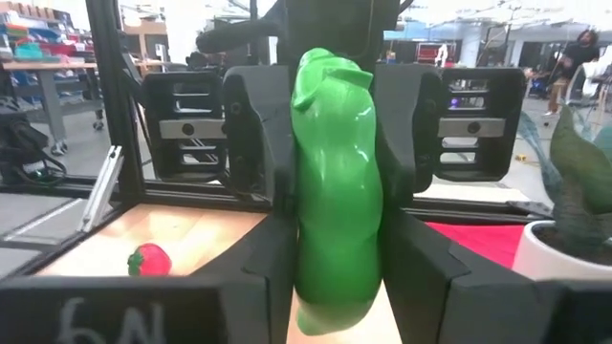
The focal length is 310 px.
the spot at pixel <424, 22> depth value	436.2 centimeters.
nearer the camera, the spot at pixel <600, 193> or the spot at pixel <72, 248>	The spot at pixel <600, 193>.
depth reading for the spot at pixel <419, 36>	442.9 centimeters.
